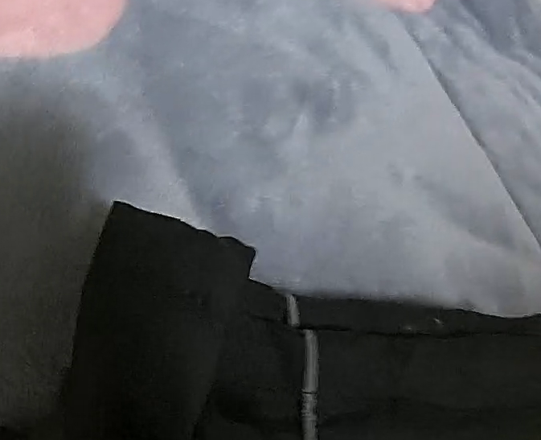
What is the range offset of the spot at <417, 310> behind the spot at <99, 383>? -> 97 mm
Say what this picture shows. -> A black fabric item with a light stripe lies on soft grey fabric that has pink patches near the top.
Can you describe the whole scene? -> Soft grey-blue fabric with a few creases fills most of the view, with pink patches at the top edge. A black cloth item with a thin pale stripe covers the lower part, and the left side is in shadow.
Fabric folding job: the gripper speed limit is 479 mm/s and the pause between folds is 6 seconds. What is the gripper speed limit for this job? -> The gripper speed limit is 479 mm/s.
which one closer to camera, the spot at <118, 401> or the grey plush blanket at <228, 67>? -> The spot at <118, 401>
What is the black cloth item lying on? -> It is lying on a soft grey fabric surface.
